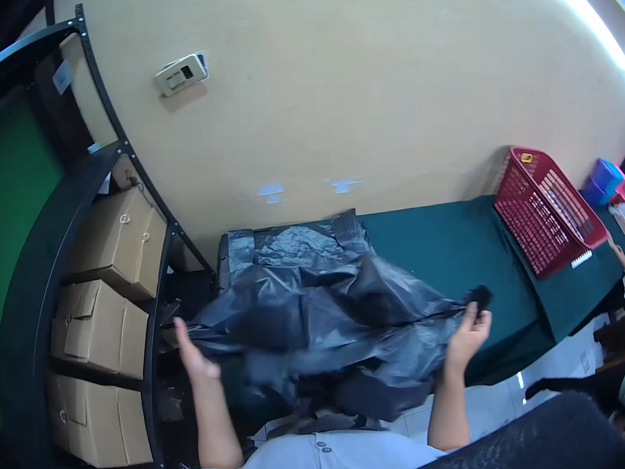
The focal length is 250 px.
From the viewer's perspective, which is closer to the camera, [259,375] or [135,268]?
[259,375]

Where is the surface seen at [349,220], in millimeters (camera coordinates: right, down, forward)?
(142, -54, 953)

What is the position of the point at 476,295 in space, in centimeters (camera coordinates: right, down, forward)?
(28.2, 10.5, 35.2)

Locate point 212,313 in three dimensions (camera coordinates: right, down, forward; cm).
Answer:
(-17.2, 13.5, 38.7)

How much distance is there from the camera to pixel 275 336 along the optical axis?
34.4cm

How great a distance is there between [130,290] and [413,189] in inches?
40.00

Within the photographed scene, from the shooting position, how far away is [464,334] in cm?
33.8

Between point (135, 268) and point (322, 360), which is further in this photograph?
point (135, 268)

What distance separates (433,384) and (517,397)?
2.43m

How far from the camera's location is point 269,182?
831 mm

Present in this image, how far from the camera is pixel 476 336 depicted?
12.95 inches

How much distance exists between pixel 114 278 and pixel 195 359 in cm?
34.9

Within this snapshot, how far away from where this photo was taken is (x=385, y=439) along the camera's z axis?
0.917 feet

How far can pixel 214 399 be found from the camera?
32.9cm

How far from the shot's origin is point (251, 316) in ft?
1.14

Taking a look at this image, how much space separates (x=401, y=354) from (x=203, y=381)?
326 millimetres

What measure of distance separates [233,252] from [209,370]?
546 millimetres

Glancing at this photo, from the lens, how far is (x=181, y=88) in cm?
47.2

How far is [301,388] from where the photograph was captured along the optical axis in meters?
0.35

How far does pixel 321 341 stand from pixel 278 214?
0.65 metres
